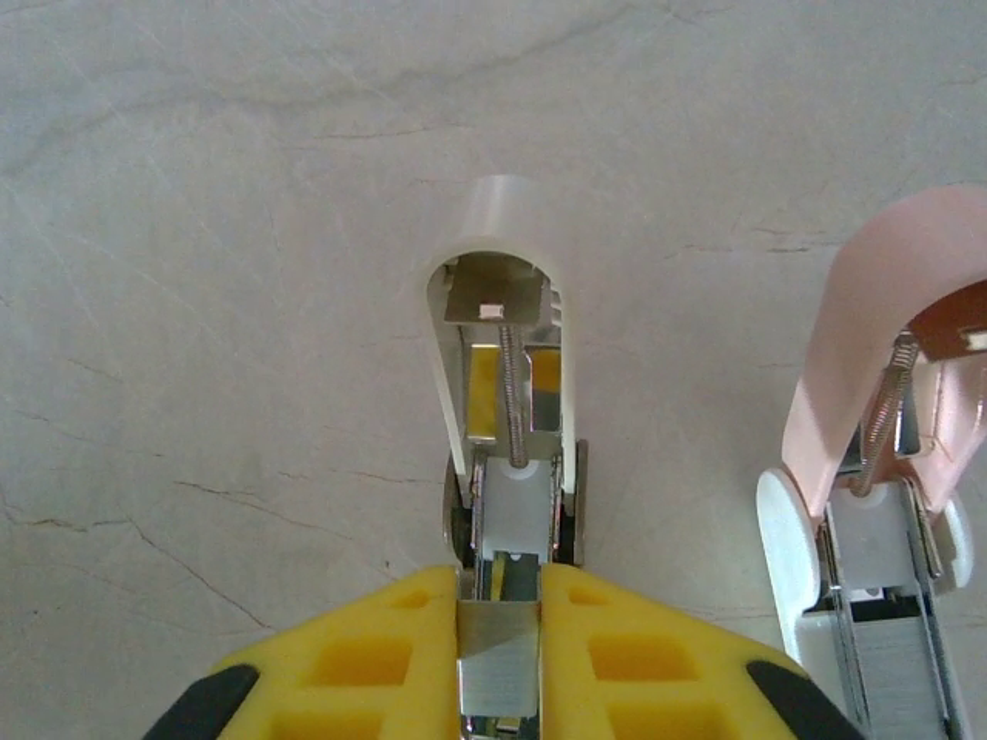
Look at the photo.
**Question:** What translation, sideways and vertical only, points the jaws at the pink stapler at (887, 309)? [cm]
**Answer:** 4.7 right and 4.7 up

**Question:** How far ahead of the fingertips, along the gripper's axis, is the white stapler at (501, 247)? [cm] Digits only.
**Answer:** 0.7

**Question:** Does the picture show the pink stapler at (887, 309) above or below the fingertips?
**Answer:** above

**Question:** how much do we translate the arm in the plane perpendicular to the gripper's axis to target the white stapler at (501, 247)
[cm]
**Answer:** 0.0 right and 5.3 up

